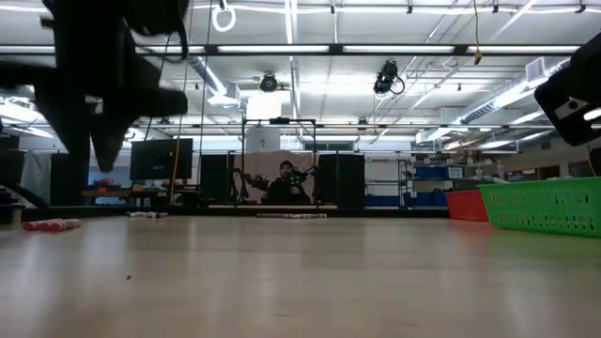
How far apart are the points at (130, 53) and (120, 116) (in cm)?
7.8
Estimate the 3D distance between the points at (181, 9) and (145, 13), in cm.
3.4
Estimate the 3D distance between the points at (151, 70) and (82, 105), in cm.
8.3
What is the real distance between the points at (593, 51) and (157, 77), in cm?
40.5
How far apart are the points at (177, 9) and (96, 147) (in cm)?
16.3
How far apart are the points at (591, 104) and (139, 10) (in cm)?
35.4
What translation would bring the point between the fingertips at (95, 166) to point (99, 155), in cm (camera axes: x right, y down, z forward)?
1.8, -1.2, -2.1
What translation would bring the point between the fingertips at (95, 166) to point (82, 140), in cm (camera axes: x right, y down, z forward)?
-1.1, -2.9, -0.5
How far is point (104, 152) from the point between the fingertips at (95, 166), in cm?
3.6
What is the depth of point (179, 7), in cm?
26.7
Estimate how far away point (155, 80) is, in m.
0.373
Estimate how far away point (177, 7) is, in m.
0.264
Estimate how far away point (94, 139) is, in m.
0.309
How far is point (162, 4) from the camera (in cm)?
25.2
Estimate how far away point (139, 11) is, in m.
0.247
